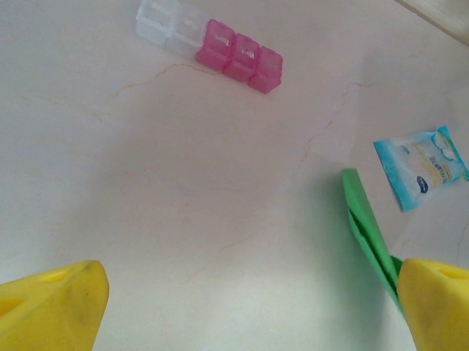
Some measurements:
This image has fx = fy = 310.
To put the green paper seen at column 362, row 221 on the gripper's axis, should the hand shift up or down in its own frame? down
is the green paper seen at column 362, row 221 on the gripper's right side Yes
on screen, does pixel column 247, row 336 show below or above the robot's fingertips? Below
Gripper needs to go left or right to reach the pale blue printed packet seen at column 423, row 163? right
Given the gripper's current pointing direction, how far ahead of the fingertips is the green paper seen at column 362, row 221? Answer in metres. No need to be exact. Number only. 0.17
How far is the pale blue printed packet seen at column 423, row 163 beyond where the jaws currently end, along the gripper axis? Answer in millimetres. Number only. 306
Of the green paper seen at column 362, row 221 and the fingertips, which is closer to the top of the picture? The green paper seen at column 362, row 221
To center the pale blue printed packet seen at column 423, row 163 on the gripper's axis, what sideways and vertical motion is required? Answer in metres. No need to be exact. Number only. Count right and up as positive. (0.23, -0.11)
